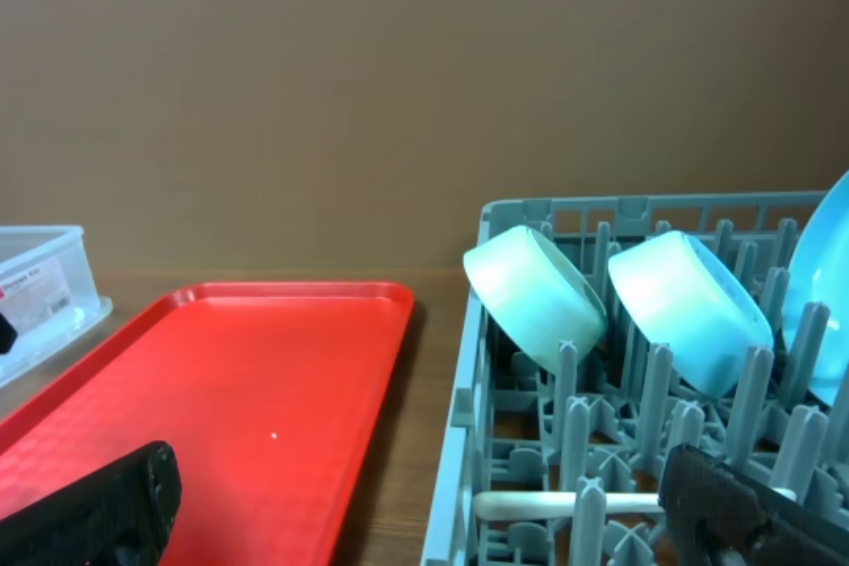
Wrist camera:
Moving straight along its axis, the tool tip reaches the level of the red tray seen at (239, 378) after 30.2 cm.
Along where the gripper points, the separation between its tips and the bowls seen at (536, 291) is 22.9 cm.
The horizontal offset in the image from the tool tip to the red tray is 16.3 cm left.
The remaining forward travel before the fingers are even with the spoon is 12.2 cm.
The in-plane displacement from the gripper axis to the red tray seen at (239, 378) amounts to 16.3 cm left and 19.4 cm down.
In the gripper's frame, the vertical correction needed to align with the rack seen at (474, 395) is 9.0 cm down.
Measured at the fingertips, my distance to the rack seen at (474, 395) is 16.9 cm.
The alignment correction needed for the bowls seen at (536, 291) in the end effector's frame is 7.4 cm right and 7.3 cm down.
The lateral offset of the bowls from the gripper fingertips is 7.4 cm right.
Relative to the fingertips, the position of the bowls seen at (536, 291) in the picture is higher.
